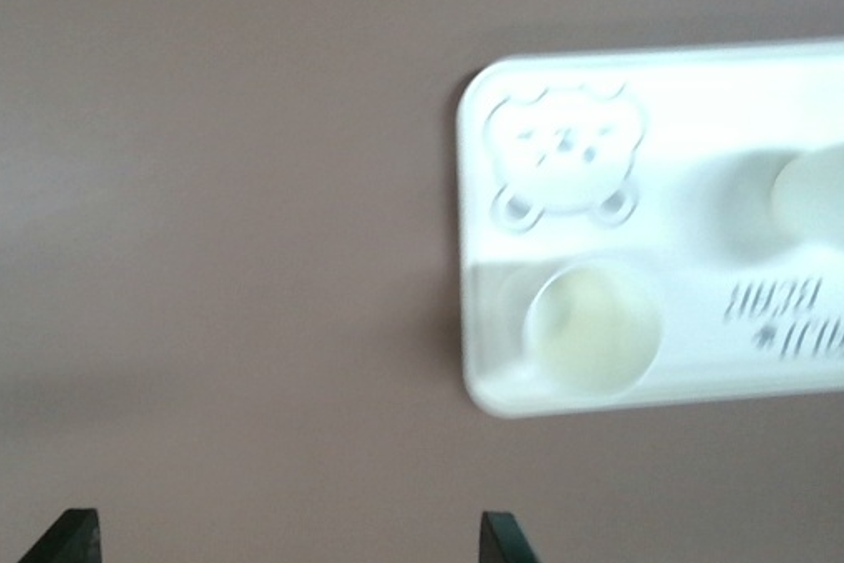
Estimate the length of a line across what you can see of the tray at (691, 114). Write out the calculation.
Actual span ≈ 22.8 cm
Opposite edges: (651, 49), (670, 402)
Apparent span = sqrt((670 - 651)^2 + (402 - 49)^2) = 354 px
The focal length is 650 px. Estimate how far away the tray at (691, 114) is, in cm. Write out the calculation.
Depth = focal length * actual span / apparent span = 650 * 22.8 / 354 = 41.9 cm
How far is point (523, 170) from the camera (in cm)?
40.4
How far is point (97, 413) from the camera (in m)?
0.417
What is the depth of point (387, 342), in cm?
41.9
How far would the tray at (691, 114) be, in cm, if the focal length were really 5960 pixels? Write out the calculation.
Depth = focal length * actual span / apparent span = 5960 * 22.8 / 354 = 383.9 cm
